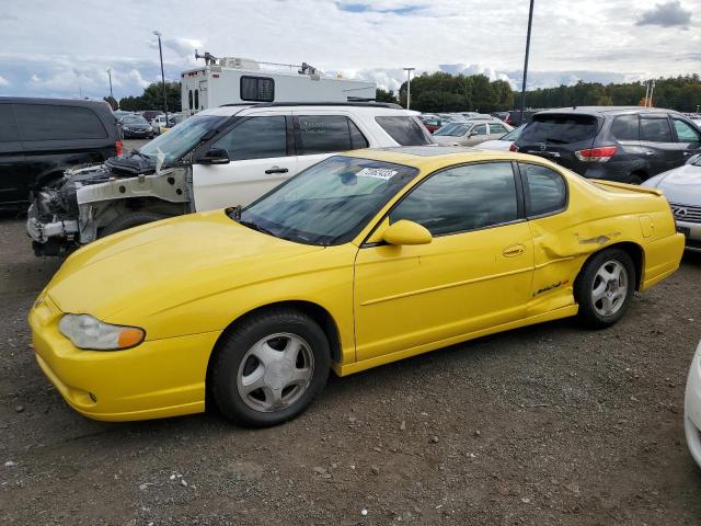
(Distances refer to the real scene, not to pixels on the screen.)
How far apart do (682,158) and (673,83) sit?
83.4 meters

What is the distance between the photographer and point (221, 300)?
2.90 m

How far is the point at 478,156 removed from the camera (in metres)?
4.02

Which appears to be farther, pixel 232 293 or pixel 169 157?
pixel 169 157

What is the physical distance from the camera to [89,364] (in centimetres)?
272

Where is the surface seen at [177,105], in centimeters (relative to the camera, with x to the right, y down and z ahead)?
(-2100, -1913, 6944)

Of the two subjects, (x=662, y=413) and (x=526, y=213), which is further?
(x=526, y=213)

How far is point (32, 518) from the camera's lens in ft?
8.12

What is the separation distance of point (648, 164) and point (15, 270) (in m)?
8.45

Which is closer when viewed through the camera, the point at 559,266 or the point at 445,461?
the point at 445,461

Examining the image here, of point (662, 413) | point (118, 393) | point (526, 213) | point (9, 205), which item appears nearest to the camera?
point (118, 393)

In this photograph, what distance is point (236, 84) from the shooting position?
13805 millimetres

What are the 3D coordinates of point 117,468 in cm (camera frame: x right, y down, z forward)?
(-116, 102, 284)

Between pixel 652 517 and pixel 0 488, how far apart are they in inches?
118

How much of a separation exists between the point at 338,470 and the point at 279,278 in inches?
40.4

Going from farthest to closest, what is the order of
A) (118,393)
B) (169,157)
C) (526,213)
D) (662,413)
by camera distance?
(169,157) → (526,213) → (662,413) → (118,393)

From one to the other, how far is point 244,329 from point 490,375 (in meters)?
1.78

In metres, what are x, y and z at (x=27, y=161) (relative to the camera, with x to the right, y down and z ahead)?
(-4.78, -1.50, 8.45)

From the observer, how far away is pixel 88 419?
326 centimetres

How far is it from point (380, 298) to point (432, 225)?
0.63m

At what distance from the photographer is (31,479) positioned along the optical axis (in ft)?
8.99

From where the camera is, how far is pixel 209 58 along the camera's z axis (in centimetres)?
1372

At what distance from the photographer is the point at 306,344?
3.18m
